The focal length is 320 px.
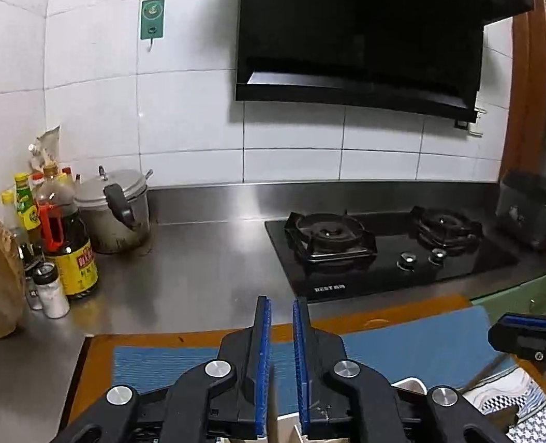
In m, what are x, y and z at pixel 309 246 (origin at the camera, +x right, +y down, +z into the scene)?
(0.095, 0.064, 0.819)

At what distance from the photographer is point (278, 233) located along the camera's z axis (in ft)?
3.118

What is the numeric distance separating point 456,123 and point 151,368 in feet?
4.197

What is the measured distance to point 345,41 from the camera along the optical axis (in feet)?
2.692

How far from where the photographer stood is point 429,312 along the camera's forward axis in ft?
1.909

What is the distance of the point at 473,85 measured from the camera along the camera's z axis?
94.0 cm

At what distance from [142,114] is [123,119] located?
0.062 m

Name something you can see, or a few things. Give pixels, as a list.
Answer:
- chopstick (275, 439)

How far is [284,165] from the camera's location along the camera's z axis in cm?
102.5

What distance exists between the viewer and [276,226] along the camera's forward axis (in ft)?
3.287

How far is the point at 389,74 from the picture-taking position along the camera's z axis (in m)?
0.888

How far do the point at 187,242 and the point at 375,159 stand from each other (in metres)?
0.695

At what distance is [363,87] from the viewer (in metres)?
0.918

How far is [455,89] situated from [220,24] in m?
0.826

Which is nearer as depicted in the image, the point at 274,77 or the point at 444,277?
the point at 444,277

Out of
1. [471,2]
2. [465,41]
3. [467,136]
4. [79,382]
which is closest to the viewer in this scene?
[79,382]

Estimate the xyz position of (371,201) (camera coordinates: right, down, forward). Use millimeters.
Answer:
(353, -73, 1109)

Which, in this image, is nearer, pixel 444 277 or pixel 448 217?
pixel 444 277
